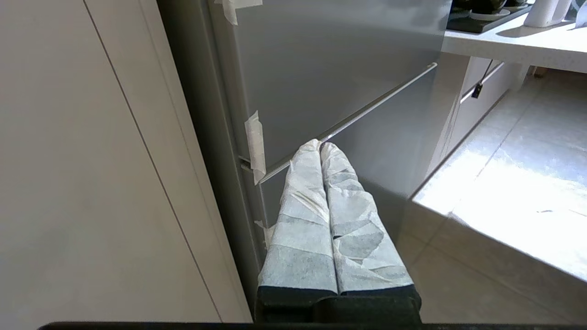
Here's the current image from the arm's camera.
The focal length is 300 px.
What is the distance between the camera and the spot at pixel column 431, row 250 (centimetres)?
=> 117.8
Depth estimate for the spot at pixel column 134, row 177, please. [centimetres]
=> 40.5
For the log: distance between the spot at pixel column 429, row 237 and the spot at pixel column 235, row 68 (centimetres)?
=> 115.7
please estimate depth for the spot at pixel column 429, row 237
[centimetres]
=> 122.7
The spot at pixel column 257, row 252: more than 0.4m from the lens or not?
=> Yes
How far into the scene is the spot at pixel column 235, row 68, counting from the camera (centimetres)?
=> 34.3
